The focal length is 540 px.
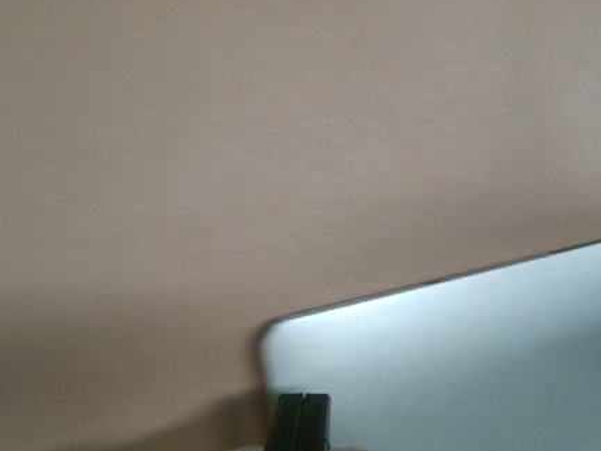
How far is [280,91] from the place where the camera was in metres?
0.193

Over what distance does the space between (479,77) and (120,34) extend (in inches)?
5.40

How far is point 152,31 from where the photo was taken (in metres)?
0.182

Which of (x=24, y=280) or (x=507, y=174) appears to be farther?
(x=507, y=174)

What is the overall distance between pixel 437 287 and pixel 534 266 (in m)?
0.047

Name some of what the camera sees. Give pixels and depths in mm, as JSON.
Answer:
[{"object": "lid", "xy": [557, 369], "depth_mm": 217}]

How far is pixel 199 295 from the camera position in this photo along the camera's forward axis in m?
0.183

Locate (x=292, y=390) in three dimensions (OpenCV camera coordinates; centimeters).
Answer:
(-0.2, 5.6, 18.5)

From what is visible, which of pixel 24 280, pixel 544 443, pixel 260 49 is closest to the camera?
pixel 24 280

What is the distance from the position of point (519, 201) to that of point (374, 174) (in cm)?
6.7

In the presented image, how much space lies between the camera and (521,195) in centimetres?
22.0

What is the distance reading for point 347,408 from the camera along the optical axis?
19.1 cm

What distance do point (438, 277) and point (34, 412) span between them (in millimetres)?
145

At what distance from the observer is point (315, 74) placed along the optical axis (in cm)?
19.7

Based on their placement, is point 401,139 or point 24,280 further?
point 401,139

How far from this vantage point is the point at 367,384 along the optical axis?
19.3 cm

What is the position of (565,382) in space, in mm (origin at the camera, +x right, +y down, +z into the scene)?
(111, 65, 218)

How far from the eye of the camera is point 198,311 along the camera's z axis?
183 millimetres
